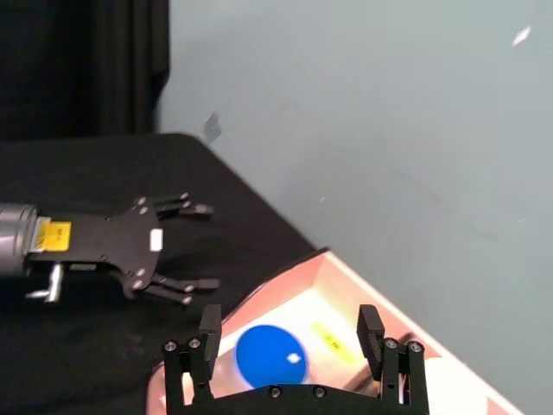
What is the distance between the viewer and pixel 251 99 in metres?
0.638

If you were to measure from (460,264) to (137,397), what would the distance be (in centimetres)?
37.9

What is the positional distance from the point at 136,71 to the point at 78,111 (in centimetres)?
18.3

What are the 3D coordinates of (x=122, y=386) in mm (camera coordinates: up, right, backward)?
(-171, -145, -323)

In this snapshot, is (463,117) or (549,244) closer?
(549,244)

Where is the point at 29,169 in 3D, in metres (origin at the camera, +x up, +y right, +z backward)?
(0.064, -0.407, -0.561)

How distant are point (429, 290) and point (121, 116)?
78.8 cm

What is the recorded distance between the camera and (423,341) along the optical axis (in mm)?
282

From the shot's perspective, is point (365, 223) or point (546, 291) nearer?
point (546, 291)

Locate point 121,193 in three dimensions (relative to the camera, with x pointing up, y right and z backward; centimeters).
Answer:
(2.4, -25.4, -56.4)

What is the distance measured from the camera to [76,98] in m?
0.820

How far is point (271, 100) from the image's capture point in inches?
23.44

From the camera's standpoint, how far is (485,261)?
38.3 cm

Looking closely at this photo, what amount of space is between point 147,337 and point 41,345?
10.0 cm

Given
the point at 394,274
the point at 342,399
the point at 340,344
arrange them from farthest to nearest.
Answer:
the point at 394,274
the point at 340,344
the point at 342,399

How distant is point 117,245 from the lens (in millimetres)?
281

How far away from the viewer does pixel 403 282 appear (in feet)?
1.538

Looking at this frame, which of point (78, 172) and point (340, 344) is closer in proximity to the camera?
point (340, 344)

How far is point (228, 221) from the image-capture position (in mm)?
574

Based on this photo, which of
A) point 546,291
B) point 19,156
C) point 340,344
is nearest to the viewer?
point 340,344

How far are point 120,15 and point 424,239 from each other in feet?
2.512

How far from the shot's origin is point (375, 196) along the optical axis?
475 millimetres

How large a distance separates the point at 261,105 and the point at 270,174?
125 millimetres
